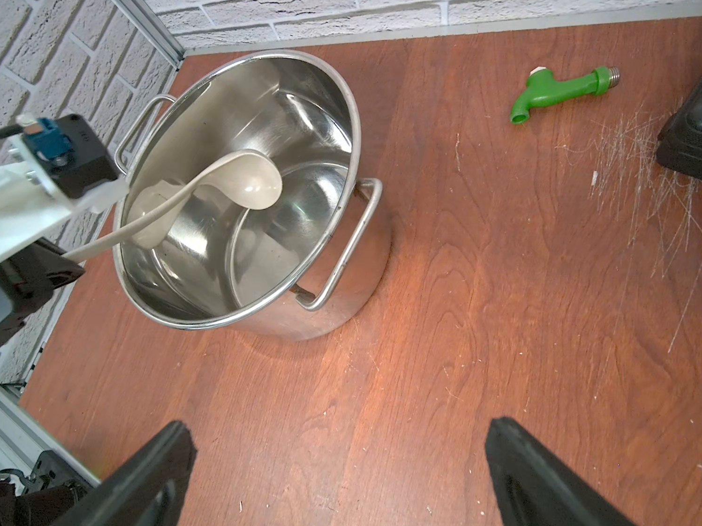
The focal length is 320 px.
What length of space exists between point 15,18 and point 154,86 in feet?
0.76

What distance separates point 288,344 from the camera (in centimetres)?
39.7

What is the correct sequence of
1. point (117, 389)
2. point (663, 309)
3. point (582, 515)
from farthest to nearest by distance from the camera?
point (117, 389) > point (663, 309) > point (582, 515)

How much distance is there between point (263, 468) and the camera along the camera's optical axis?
14.20 inches

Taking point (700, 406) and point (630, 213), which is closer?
point (700, 406)

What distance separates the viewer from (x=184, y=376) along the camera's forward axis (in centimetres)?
43.1

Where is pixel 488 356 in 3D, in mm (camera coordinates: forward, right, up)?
(325, 139, -88)

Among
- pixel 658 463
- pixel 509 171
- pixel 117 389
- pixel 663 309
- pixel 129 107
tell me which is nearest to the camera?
pixel 658 463

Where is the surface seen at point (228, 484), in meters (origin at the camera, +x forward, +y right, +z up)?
(0.368, -0.143, -0.240)

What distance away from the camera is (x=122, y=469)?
0.07 metres

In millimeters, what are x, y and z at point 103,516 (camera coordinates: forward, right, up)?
(61, -49, -47)

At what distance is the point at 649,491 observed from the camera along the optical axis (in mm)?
262

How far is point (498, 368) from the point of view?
1.048 ft

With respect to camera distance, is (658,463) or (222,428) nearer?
(658,463)

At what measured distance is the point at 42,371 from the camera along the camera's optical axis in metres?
0.52

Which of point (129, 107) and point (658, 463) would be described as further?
point (129, 107)

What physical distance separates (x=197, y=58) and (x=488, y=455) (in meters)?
0.84

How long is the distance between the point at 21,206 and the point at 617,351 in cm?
45.1

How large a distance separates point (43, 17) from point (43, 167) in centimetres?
60.6

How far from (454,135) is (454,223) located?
11.8cm

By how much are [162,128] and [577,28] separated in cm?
53.2

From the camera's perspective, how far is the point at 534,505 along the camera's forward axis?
79 millimetres

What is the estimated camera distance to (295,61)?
0.32 meters
